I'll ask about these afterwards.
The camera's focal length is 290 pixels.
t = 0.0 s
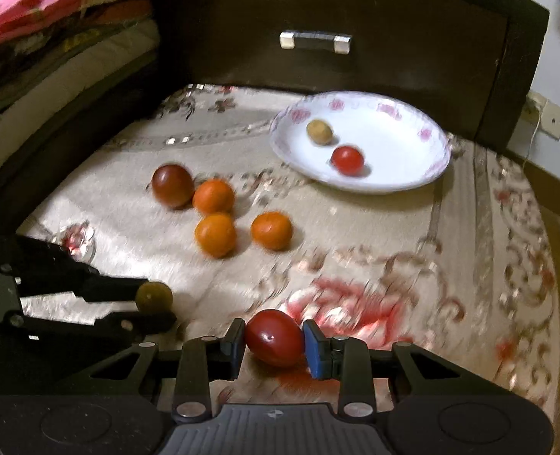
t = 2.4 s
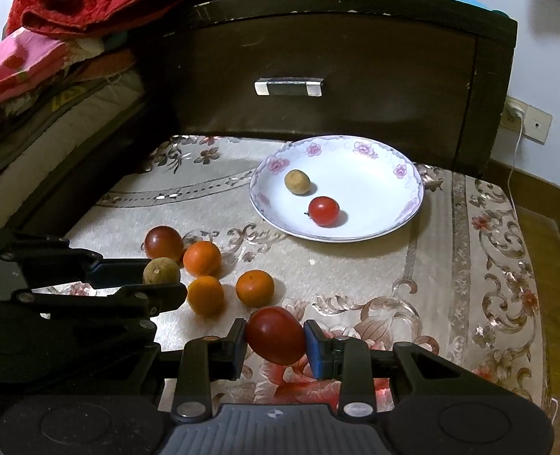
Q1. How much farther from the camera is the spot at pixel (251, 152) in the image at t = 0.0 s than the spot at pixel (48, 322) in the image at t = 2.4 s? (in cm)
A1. 22.9cm

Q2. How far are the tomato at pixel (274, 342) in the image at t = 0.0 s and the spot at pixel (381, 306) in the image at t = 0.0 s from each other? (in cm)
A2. 8.9cm

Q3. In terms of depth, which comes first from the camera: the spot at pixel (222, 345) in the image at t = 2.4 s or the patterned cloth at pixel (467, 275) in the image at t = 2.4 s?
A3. the spot at pixel (222, 345) in the image at t = 2.4 s

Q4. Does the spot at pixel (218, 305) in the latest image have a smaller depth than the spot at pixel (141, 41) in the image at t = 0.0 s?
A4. yes

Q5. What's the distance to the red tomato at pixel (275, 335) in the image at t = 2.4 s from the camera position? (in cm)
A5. 12.3cm

